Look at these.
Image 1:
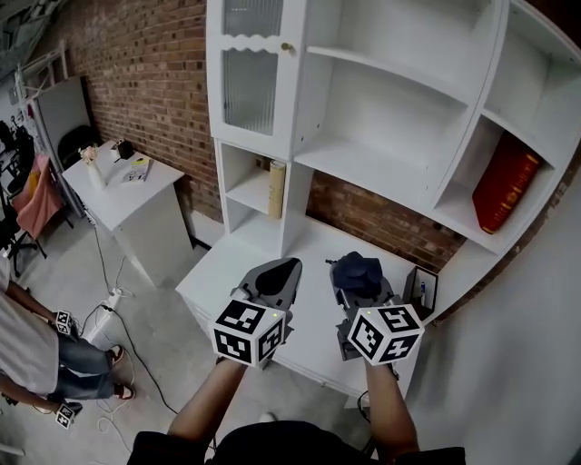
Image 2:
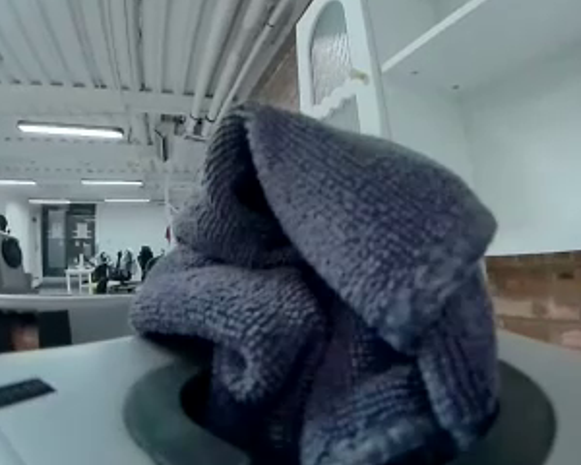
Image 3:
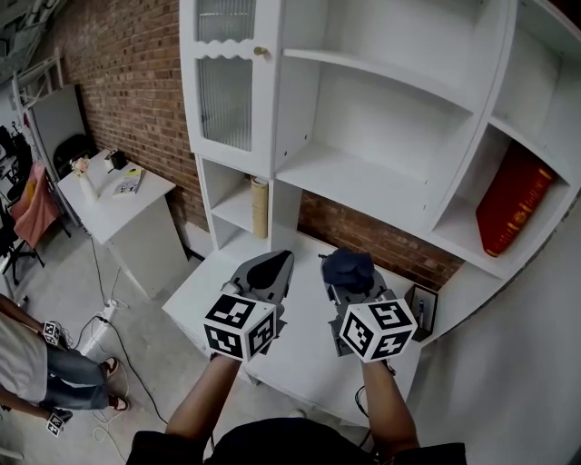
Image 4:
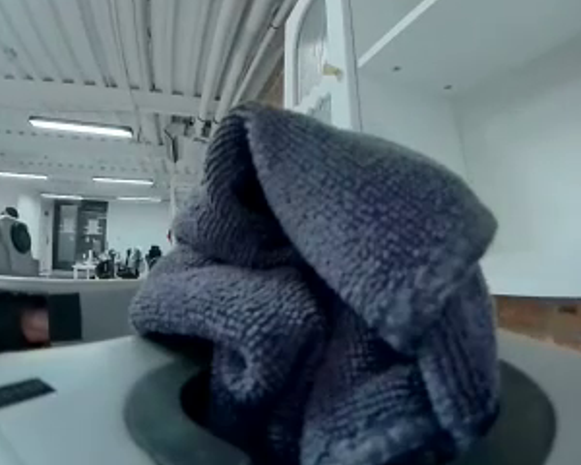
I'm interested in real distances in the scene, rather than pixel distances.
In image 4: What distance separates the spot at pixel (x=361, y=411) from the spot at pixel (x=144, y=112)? The vector from the spot at pixel (x=361, y=411) to the spot at pixel (x=144, y=112) has a length of 12.1 ft.
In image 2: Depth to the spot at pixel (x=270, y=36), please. Judging by eye, the spot at pixel (x=270, y=36) is 5.1 ft from the camera.
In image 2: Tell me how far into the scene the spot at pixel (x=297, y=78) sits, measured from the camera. The spot at pixel (x=297, y=78) sits 4.9 ft from the camera.
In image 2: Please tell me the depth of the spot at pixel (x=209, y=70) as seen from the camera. The distance between the camera and the spot at pixel (x=209, y=70) comes out to 6.2 ft.
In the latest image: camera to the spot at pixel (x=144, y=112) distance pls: The spot at pixel (x=144, y=112) appears at a camera distance of 10.1 ft.
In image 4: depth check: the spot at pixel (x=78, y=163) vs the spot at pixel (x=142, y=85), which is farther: In terms of distance to the camera, between the spot at pixel (x=78, y=163) and the spot at pixel (x=142, y=85) the larger belongs to the spot at pixel (x=78, y=163).
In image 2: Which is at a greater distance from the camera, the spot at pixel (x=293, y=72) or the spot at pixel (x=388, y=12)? Of the spot at pixel (x=293, y=72) and the spot at pixel (x=388, y=12), the one sitting further away is the spot at pixel (x=293, y=72).
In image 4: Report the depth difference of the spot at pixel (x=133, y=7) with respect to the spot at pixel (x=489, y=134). Subtracting the depth of the spot at pixel (x=489, y=134) from that of the spot at pixel (x=133, y=7) gives 3.8 ft.
